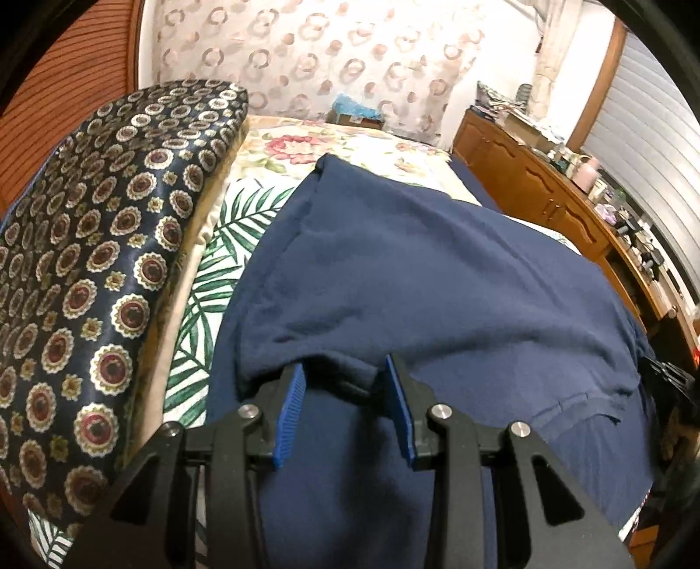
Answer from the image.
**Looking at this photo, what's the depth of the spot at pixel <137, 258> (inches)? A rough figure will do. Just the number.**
3

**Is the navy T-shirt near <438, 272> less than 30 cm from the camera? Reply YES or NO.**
YES

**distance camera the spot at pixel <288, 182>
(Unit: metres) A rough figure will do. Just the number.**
0.23

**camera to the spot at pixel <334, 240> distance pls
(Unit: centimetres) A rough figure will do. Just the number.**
17

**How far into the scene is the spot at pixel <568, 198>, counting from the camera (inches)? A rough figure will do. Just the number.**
39

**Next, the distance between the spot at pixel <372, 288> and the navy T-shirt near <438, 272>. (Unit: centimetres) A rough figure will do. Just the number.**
6

